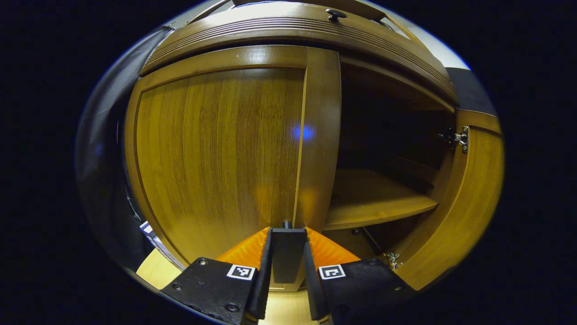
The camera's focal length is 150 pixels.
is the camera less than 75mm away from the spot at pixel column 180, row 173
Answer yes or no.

no

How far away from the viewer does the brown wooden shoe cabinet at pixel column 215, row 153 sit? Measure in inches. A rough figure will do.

around 5in

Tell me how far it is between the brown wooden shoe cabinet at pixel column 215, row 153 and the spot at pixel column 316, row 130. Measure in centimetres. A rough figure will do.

around 9cm

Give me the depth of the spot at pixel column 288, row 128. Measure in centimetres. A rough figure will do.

around 12cm

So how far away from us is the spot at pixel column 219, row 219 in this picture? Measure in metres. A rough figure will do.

around 0.14m

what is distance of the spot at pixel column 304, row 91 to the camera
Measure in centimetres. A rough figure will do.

around 11cm

